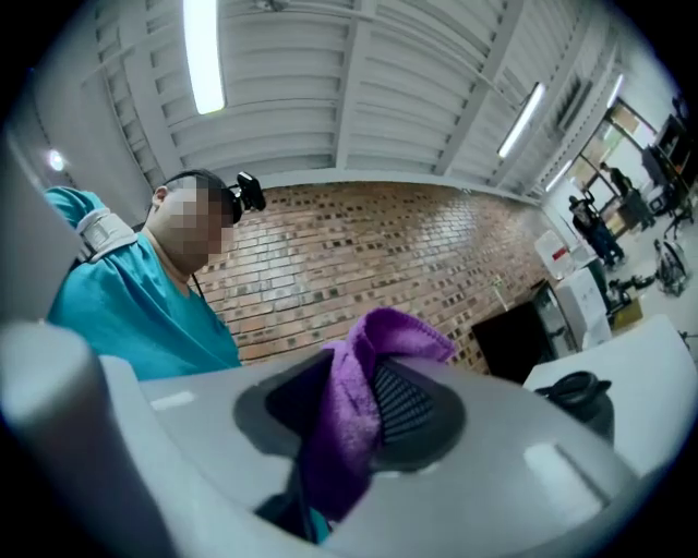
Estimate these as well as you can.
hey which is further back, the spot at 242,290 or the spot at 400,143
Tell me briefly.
The spot at 400,143 is deeper.

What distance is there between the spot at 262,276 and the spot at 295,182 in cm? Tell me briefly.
Somewhere around 91.0 centimeters.

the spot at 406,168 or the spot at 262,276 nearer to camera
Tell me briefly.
The closer one is the spot at 262,276.

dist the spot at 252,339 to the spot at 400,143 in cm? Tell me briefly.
The distance is about 226.5 centimeters.

